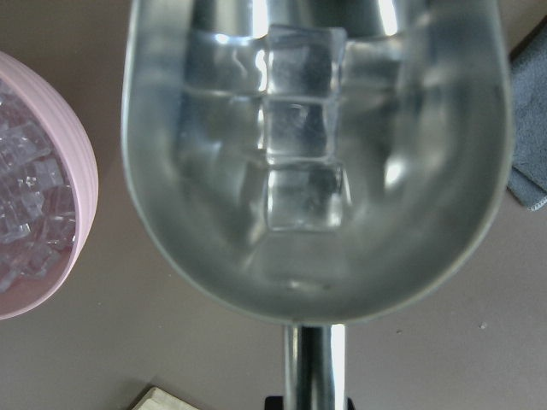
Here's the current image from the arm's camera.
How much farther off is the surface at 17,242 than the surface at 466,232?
7.1 centimetres
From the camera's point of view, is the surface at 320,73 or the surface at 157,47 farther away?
The surface at 157,47
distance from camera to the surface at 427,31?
18.7 centimetres
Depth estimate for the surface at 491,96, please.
21.0 centimetres
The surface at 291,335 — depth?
9.7 centimetres
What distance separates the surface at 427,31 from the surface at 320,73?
10.1 centimetres
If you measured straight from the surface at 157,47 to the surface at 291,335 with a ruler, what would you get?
14.3 centimetres
